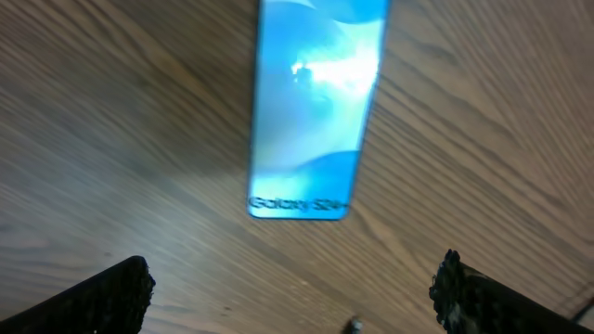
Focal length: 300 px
* **pixel (275, 271) depth value:** 25.1 centimeters
* **pixel (268, 59) depth from viewpoint:** 17.7 centimeters
* **viewer distance to pixel (303, 220):** 22.6 centimeters
* **foreground pick, pixel (27, 313) vs pixel (443, 73):** Pixel (27, 313)
* **pixel (338, 70) distance to camera:** 18.4 centimeters
